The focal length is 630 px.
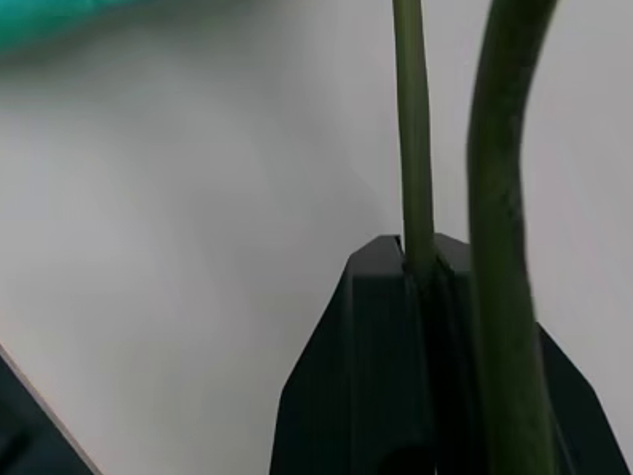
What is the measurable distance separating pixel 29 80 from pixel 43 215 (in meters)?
0.03

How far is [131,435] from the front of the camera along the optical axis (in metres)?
0.16

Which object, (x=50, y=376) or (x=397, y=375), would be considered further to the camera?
(x=50, y=376)

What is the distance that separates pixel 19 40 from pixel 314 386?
12.1cm

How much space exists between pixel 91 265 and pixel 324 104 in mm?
70

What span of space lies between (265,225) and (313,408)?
9.6 centimetres

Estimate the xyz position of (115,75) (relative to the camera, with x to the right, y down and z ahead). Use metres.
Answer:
(-0.049, -0.040, 0.154)

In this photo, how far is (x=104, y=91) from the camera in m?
0.15

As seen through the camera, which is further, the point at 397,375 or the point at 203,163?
the point at 203,163

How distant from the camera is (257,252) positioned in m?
0.16

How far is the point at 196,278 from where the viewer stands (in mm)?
157

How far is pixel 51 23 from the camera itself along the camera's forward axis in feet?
0.46

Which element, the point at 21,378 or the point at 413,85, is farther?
the point at 21,378

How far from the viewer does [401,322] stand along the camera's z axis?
69 millimetres

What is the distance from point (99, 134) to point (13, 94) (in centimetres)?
2.2

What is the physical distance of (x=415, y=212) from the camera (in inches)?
3.31

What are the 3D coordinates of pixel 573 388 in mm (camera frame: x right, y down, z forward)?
(27, 16, 67)

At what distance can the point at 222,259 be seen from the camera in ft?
0.52

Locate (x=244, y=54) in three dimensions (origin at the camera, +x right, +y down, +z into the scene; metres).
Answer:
(-0.018, -0.046, 0.155)

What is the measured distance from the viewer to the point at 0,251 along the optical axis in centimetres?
15.4

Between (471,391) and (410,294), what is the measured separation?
0.50 inches
